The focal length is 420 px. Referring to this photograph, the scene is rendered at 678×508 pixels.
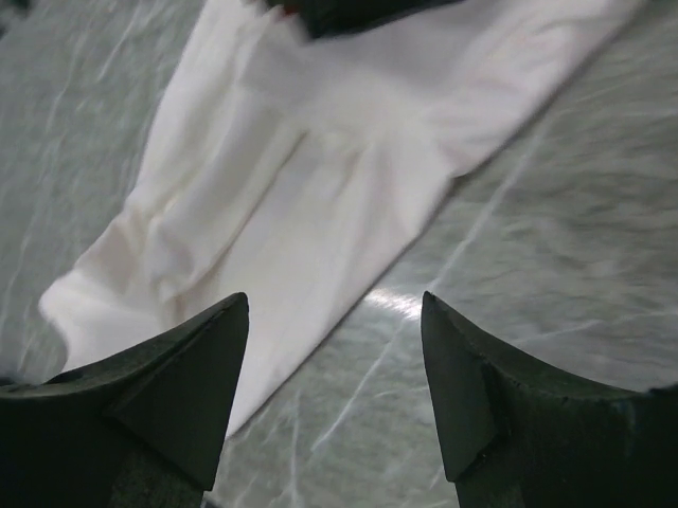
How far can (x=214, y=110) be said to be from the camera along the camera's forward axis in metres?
0.33

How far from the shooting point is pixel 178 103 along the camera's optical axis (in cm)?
34.5

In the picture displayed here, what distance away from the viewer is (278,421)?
1.109ft

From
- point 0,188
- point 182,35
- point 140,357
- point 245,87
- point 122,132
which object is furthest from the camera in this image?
point 0,188

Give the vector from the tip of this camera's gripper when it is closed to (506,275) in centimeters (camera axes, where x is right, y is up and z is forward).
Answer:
(10.0, 0.4, 9.7)

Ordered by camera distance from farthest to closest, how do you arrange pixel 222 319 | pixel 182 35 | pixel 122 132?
pixel 122 132, pixel 182 35, pixel 222 319

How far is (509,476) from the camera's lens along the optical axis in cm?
6.9

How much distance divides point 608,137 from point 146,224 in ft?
1.19

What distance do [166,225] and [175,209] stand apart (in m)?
0.02

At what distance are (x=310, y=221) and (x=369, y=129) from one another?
76 millimetres

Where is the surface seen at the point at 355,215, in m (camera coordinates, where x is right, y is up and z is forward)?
(0.005, 0.025, 0.280)

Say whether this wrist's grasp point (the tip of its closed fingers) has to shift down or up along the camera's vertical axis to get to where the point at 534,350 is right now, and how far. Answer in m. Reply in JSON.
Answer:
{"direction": "down", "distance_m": 0.040}

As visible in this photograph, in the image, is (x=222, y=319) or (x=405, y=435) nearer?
(x=222, y=319)

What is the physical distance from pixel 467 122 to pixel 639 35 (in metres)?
0.09

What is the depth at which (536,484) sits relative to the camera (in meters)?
0.06

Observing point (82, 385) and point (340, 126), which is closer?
point (82, 385)

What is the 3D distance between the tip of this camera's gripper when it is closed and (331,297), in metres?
0.15

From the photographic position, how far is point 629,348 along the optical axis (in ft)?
0.73

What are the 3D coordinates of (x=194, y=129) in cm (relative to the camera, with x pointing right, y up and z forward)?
(-12.6, 10.1, 34.2)

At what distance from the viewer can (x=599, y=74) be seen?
216 millimetres

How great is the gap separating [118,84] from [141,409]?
0.40 m

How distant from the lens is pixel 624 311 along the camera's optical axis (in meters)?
0.22

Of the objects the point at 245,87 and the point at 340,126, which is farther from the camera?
the point at 245,87

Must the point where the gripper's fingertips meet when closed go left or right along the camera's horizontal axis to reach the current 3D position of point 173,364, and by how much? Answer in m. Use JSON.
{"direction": "left", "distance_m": 0.031}

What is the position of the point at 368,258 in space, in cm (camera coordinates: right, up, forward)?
(1.4, -0.5, 27.9)

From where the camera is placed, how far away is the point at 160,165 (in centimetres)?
36.4

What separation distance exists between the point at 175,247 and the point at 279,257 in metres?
0.11
